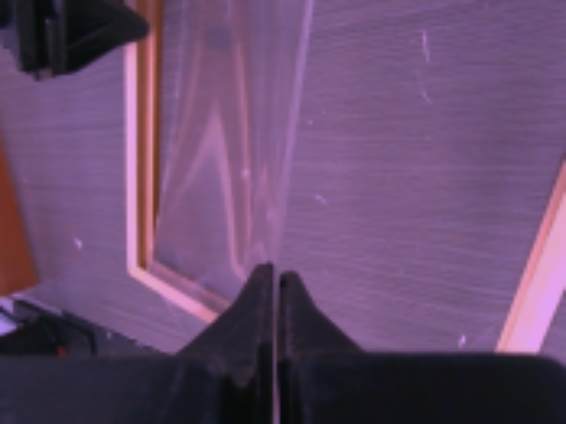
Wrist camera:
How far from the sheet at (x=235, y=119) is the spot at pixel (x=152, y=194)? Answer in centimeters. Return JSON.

{"estimate_cm": 12}

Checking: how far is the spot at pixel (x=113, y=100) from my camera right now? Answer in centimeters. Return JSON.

{"estimate_cm": 42}

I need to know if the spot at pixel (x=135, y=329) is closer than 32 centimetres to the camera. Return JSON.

{"estimate": false}

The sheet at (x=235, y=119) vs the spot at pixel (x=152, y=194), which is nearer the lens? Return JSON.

{"estimate": "sheet at (x=235, y=119)"}

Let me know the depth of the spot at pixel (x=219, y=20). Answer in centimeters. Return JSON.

{"estimate_cm": 32}

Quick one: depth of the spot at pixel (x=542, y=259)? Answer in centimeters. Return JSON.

{"estimate_cm": 23}

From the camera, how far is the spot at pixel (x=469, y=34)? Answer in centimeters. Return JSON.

{"estimate_cm": 23}

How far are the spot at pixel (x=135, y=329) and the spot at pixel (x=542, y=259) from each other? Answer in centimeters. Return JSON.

{"estimate_cm": 40}

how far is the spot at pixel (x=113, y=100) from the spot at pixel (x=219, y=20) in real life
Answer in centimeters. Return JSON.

{"estimate_cm": 15}

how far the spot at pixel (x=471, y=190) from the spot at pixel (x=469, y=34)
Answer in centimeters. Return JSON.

{"estimate_cm": 8}

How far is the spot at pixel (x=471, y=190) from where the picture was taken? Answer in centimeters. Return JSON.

{"estimate_cm": 25}

